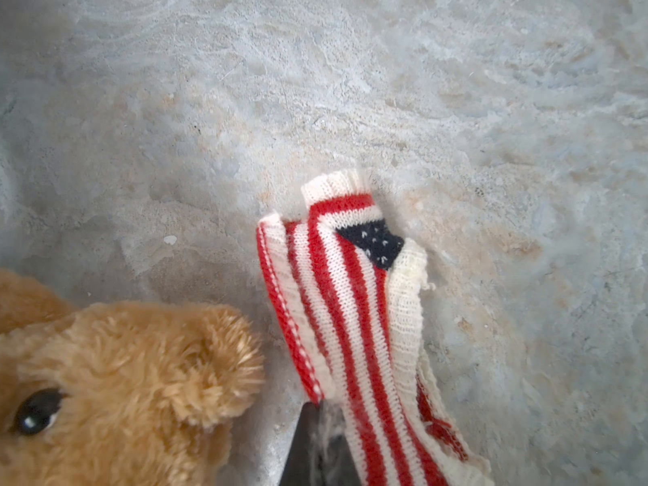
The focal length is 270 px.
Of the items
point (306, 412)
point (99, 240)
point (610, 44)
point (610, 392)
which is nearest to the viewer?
point (306, 412)

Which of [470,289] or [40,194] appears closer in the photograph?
[470,289]

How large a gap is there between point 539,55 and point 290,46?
0.186 m

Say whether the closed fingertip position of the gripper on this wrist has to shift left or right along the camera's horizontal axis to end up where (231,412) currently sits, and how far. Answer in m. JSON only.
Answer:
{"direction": "left", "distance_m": 0.033}

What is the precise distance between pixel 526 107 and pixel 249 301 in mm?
231

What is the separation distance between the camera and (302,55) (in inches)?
8.98

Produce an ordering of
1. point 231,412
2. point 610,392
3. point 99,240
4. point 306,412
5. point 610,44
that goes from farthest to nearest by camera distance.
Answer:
1. point 610,44
2. point 99,240
3. point 610,392
4. point 231,412
5. point 306,412

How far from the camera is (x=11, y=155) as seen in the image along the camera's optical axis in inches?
8.59

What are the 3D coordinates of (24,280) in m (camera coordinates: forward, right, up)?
(0.136, -0.158, -0.018)

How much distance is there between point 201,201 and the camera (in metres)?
0.198

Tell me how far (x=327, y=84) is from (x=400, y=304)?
165 mm

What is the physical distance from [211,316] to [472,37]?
0.262 meters

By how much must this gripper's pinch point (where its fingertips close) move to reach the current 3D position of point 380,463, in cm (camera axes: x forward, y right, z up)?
(4.0, 3.3, -4.6)

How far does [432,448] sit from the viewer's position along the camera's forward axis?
13.8 centimetres

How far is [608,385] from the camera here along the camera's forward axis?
156mm

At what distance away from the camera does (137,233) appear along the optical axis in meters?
0.194

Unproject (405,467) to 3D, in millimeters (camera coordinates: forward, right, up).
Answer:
(132, 41, -106)

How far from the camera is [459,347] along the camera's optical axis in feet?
0.540

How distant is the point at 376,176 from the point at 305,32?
133 millimetres

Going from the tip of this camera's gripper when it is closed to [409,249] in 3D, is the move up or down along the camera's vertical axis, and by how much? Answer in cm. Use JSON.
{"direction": "up", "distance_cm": 5.2}

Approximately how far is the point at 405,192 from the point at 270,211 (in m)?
0.094

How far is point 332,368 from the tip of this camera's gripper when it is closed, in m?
0.051

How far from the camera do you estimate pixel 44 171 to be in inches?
8.37

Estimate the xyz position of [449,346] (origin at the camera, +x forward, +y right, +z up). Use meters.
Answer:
(0.165, 0.075, -0.060)

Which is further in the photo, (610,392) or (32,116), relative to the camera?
(32,116)

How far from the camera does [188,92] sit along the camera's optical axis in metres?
0.225
